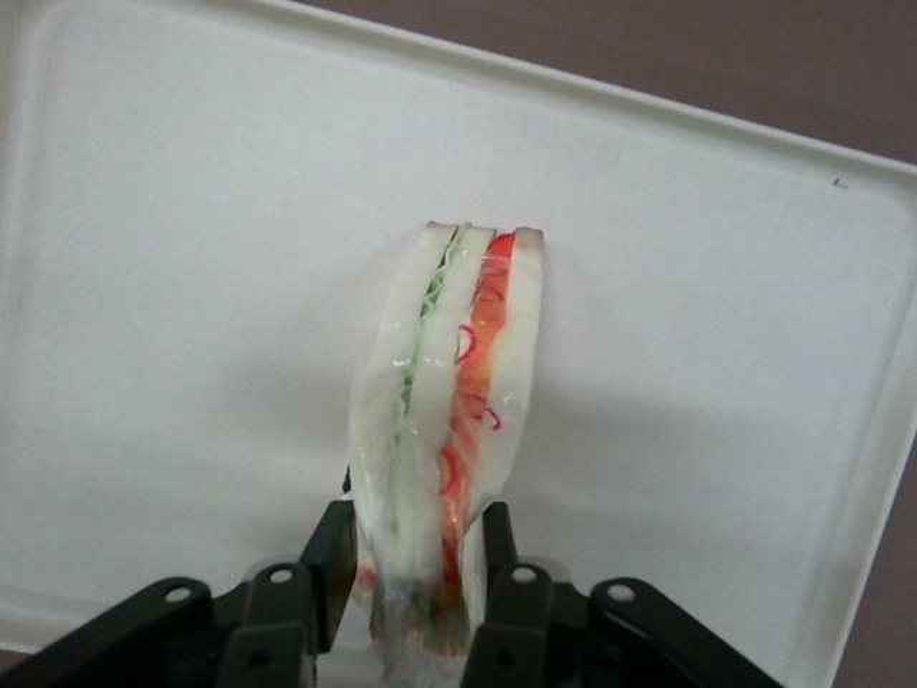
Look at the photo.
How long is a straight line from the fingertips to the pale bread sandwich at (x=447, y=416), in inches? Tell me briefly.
The pale bread sandwich at (x=447, y=416) is located 1.6 in from the end effector's fingertips.
